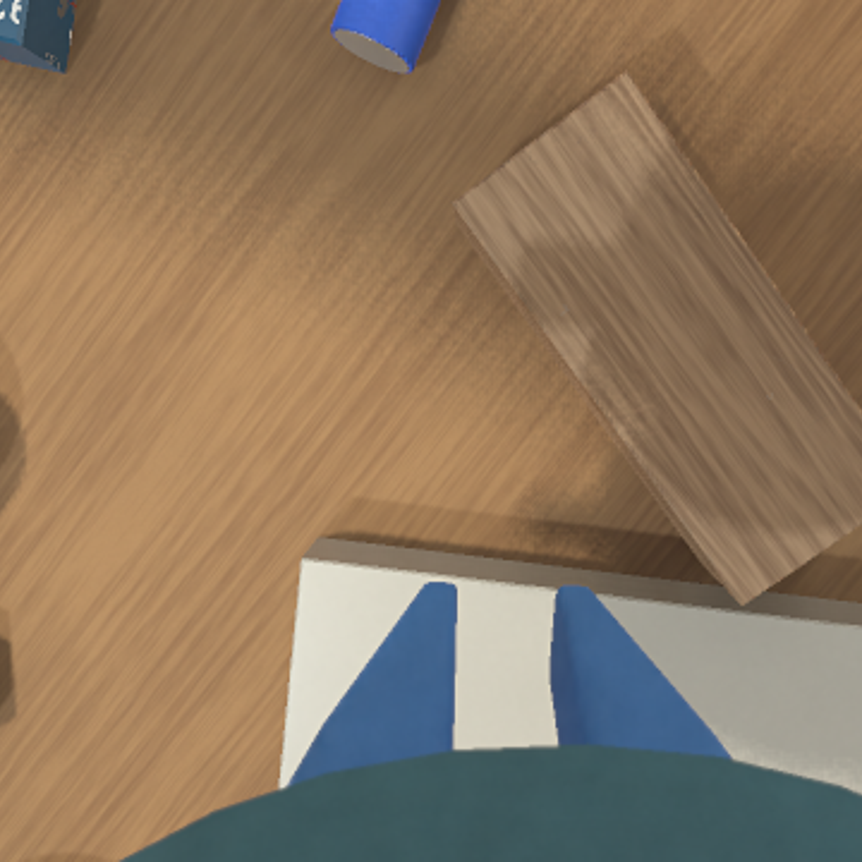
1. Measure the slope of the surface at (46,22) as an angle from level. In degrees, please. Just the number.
90
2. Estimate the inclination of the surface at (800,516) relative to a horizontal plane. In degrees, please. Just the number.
0
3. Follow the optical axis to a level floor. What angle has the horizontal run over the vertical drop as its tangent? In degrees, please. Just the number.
7
